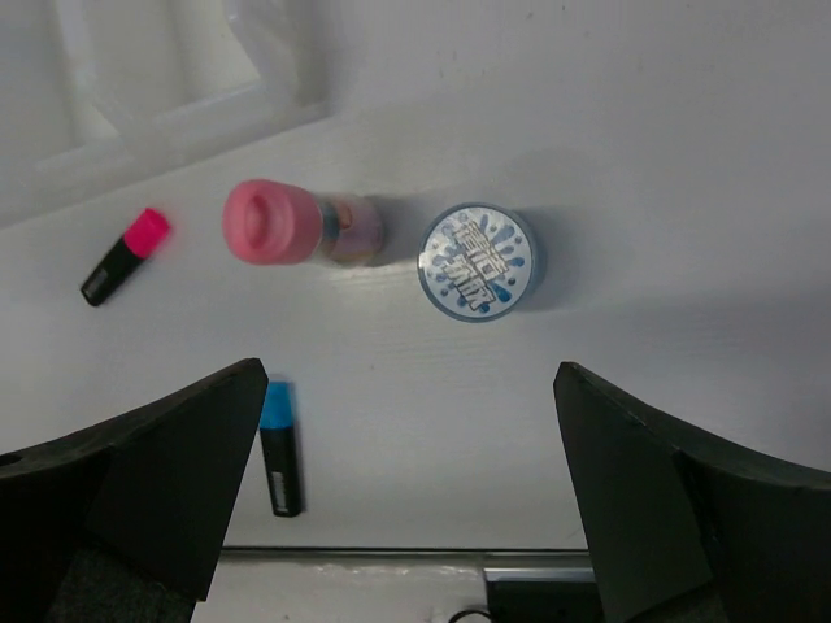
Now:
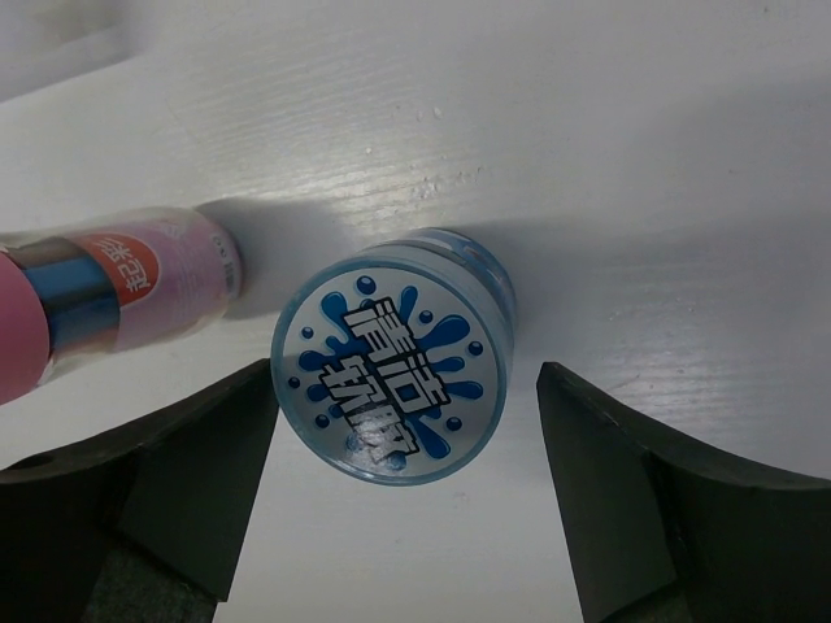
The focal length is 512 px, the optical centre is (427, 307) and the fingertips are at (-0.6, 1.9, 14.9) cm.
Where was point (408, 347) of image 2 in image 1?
[486, 245]
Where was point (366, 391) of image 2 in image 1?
[466, 272]
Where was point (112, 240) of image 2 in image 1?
[336, 200]
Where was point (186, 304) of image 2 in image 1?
[360, 242]
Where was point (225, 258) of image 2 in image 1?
[377, 223]
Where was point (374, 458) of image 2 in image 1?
[472, 308]
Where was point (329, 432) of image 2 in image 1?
[448, 297]
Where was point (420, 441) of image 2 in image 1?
[495, 294]
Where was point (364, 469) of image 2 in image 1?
[466, 315]
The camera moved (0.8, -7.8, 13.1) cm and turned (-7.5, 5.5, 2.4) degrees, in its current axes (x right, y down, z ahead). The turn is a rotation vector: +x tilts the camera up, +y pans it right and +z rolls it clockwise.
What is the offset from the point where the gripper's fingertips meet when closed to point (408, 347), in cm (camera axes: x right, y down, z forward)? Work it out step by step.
In image 1: (486, 245)
Lens distortion: small
Without the rotation = (486, 245) rotated by (7.5, -5.5, -2.4) degrees = (433, 175)
Disparity in y = 175 - 347 = -172 px
Pixels from centre = 175 - 307 = -132 px
Depth = (focal length · move down - pixels from centre · move ahead) / disparity = (512 · (-7.8) - (-132) · 13.1) / (-172) = (-3993.6 - (-1729.2)) / (-172) = -2264.4 / (-172) = 13.2 cm
Right of the camera = (x - centre x) · depth / focal length = (408 - 427) · 13.2 / 512 = -0.5 cm
Down from the camera = (y - centre y) · depth / focal length = (347 - 307) · 13.2 / 512 = 1.0 cm
Offset = (right, down, depth) - fingertips = (-0.5, 1.0, 13.2) - (-0.6, 1.9, 14.9) = (0.1, -0.9, -1.7) cm
Is that point where the fingertips would close? no
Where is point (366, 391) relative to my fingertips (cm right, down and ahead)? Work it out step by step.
In image 1: (466, 272)
Lens distortion: small
Without the rotation = (466, 272) rotated by (7.5, -5.5, -2.4) degrees = (414, 203)
Disparity in y = 203 - 391 = -188 px
Pixels from centre = 203 - 307 = -104 px
Depth = (focal length · move down - pixels from centre · move ahead) / disparity = (512 · (-7.8) - (-104) · 13.1) / (-188) = (-3993.6 - (-1362.4)) / (-188) = -2631.2 / (-188) = 14.0 cm
Right of the camera = (x - centre x) · depth / focal length = (366 - 427) · 14.0 / 512 = -1.7 cm
Down from the camera = (y - centre y) · depth / focal length = (391 - 307) · 14.0 / 512 = 2.3 cm
Offset = (right, down, depth) - fingertips = (-1.7, 2.3, 14.0) - (-0.6, 1.9, 14.9) = (-1.1, 0.4, -0.9) cm
Is that point where the fingertips would close? yes
